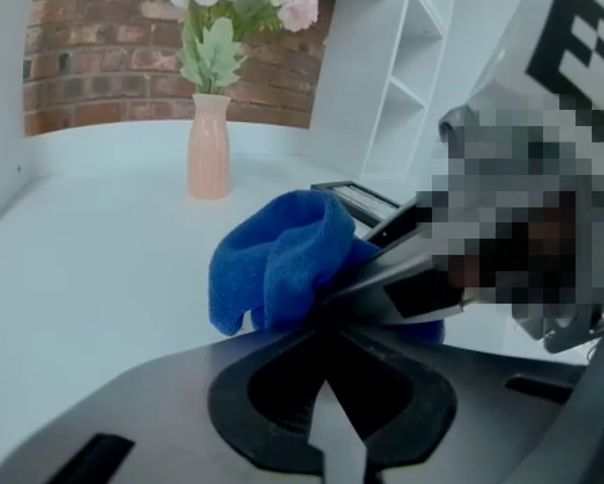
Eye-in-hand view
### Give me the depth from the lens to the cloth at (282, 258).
103 mm

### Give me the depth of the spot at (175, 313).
119 mm

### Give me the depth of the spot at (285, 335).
74 mm

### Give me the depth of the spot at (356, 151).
455 mm

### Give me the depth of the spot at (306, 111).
609 mm

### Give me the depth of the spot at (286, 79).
501 mm

